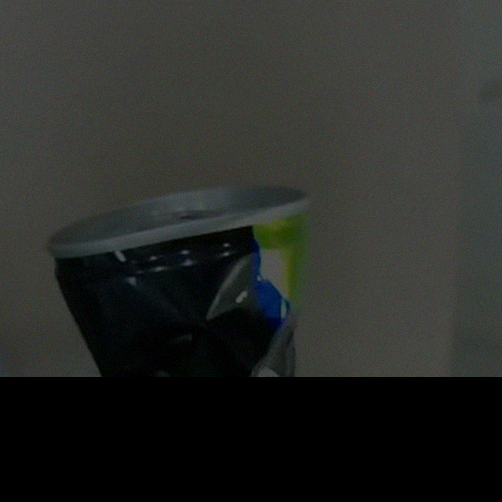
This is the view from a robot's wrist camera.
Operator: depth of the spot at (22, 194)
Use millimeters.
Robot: around 225mm
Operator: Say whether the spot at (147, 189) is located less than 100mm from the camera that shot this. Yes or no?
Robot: no
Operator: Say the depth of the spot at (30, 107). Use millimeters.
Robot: around 217mm
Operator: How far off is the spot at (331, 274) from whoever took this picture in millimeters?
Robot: around 269mm
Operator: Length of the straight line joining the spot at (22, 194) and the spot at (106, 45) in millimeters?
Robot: around 60mm
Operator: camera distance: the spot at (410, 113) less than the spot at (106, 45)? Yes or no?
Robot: no
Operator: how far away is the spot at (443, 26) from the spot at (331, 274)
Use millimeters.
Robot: around 110mm
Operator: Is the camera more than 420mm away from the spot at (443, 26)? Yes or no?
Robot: no
